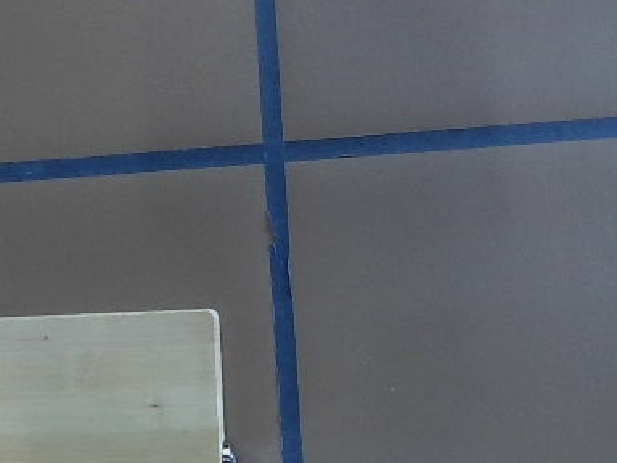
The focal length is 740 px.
Prompt: Give me the range from the camera to the spot at <161, 357>. Answer in centimeters.
Response: 34.9

Prompt: Distance of the spot at <492, 230> from the lens, in centimeters?
Response: 36.3

Prompt: Give me the depth of the spot at <196, 37>. Answer in centimeters.
Response: 37.1

Prompt: Let me know the depth of the spot at <579, 315>. Answer in centimeters.
Response: 36.1

Prompt: From the camera, how far is the spot at <175, 349>, in centimeters?
Response: 35.0

